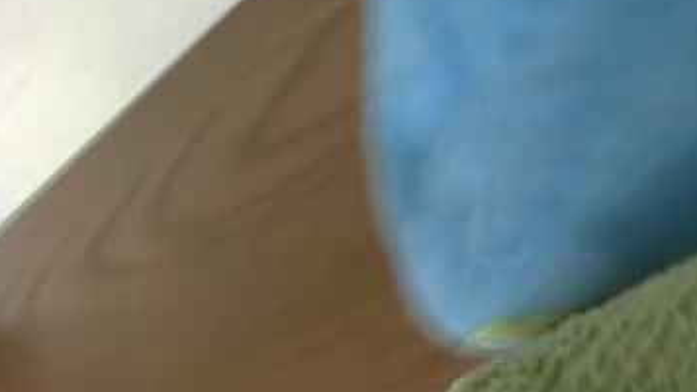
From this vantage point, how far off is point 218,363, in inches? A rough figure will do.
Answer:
14 in
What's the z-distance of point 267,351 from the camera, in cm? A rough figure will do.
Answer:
33 cm
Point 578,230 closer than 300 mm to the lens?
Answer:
yes
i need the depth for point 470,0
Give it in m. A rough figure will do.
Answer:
0.20 m
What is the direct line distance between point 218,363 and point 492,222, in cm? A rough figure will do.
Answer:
22 cm
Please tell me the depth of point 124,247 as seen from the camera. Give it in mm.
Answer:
459 mm
